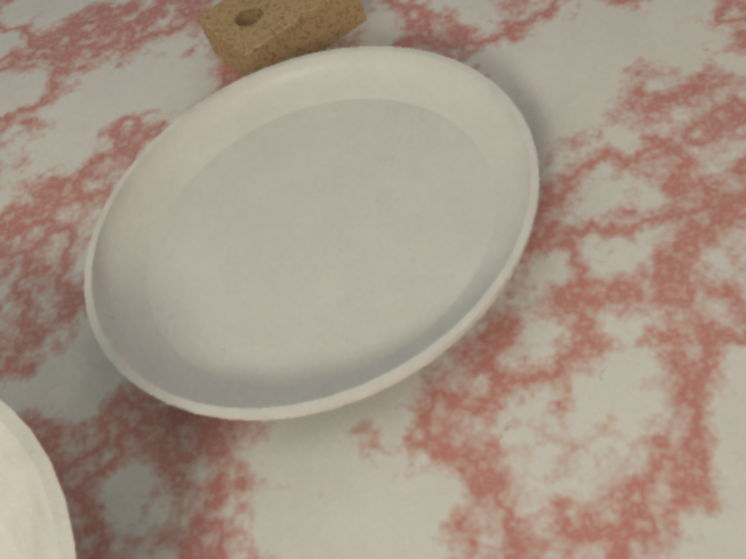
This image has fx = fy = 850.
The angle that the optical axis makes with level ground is 50°.
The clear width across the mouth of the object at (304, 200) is 7.8 inches.
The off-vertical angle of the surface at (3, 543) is 47°.
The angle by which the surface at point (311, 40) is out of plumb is 0°.
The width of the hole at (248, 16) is 0.6 inches.
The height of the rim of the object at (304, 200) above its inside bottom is 0.6 inches.
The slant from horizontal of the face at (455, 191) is 0°.
